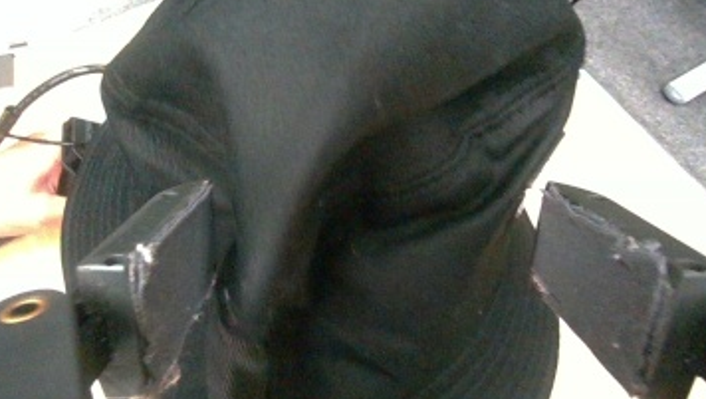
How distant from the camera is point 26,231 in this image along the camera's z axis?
12.60 inches

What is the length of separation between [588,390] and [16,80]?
605 millimetres

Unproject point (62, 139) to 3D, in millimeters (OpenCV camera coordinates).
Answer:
(-211, -43, 300)

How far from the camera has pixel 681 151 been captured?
1251 mm

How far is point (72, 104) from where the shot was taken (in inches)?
15.39

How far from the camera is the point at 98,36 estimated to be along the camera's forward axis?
45.0cm

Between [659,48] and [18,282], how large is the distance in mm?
1725

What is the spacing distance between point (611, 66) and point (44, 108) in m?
1.490

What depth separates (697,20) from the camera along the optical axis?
1462mm

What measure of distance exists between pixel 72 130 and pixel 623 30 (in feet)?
5.355

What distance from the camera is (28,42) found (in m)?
0.442

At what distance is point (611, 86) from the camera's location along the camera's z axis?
4.332 feet

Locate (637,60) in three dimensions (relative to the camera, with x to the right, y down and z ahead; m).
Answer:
(0.885, -0.434, 1.372)

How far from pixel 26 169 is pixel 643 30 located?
171.2 cm

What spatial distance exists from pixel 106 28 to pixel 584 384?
57.9 centimetres

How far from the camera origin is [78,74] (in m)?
0.285

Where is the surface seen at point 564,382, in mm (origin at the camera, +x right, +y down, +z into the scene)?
(170, 147, 359)

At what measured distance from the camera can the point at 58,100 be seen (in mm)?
391
